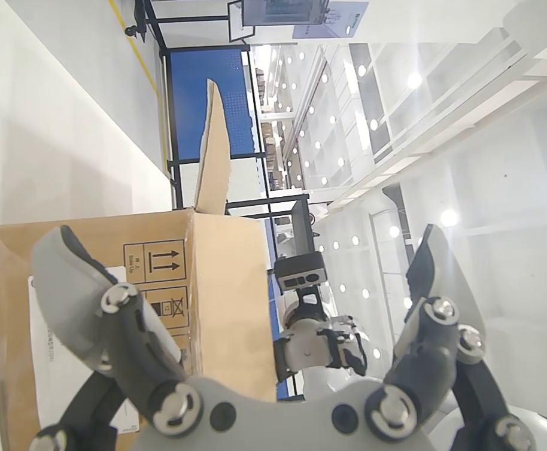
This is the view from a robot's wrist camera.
Comparing how far point column 333, row 149 and point column 401, row 90 are from the camera, the nearer is point column 401, row 90.
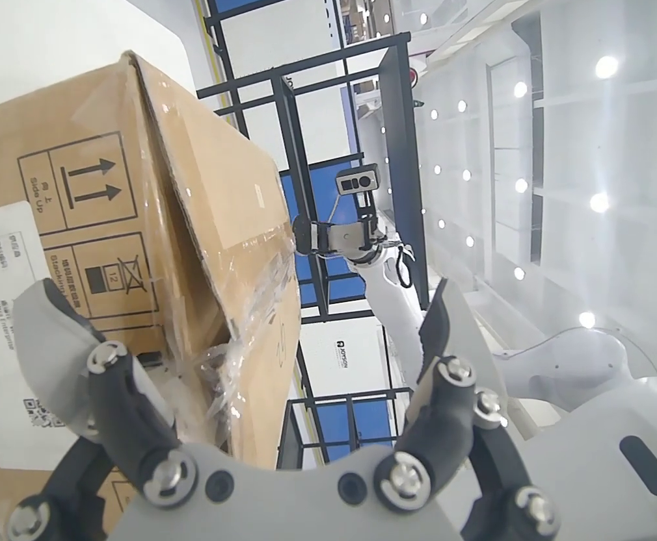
Comparing how far point column 590, row 347 and point column 198, row 244 are from the camera, the nearer is point column 198, row 244.
